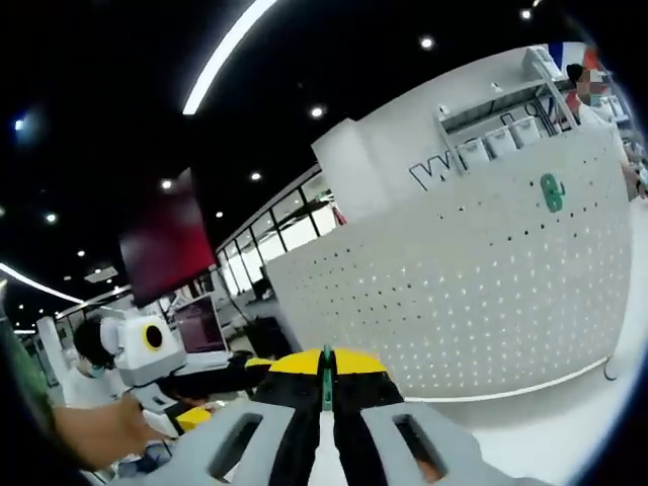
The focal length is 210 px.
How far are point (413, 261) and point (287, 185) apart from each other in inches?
168.47

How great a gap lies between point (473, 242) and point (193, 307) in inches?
36.11

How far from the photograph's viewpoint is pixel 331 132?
2612 mm

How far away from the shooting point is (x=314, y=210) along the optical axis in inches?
157.28

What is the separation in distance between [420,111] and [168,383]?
3.014 m

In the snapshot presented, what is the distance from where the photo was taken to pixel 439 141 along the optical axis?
2.073 meters

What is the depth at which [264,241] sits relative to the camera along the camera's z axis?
5.095 m

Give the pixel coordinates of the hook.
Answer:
[326,382]

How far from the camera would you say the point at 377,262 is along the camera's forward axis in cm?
31.1

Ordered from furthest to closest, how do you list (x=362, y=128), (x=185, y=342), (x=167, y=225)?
(x=362, y=128) → (x=185, y=342) → (x=167, y=225)

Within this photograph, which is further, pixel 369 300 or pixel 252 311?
pixel 252 311

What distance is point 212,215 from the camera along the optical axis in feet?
15.185

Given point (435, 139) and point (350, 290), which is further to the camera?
point (435, 139)

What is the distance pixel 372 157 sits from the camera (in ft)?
8.237

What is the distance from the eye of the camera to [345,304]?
37.1 cm

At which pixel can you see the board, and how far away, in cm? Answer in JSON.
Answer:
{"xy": [476, 305], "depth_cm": 23.1}

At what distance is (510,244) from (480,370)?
20.7 centimetres

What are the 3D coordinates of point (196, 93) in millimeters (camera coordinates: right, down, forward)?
(-976, -1176, 1048)

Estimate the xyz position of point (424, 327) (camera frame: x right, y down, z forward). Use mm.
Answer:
(148, 117, 287)
